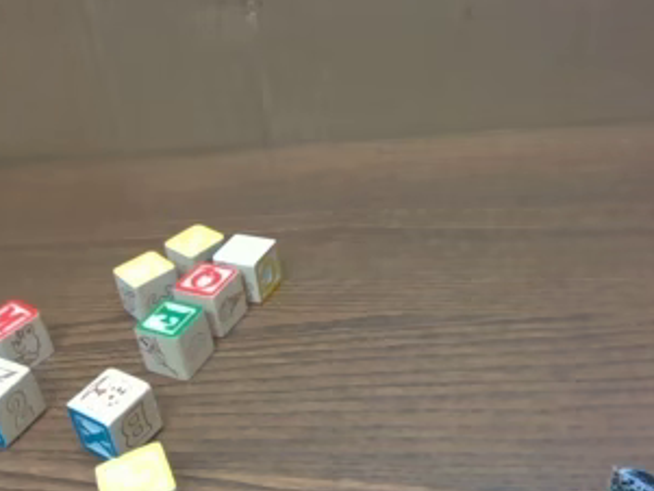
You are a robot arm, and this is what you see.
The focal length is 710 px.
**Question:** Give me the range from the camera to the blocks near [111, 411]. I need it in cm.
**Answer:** 32.1 cm

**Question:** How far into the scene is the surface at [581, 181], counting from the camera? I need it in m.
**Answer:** 0.516 m

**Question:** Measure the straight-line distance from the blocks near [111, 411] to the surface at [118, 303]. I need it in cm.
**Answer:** 14.1 cm

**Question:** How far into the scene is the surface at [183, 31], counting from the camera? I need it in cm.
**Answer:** 60.1 cm

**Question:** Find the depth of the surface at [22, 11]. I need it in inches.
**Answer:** 24.1 in

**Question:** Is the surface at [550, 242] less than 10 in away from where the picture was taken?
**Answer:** nope

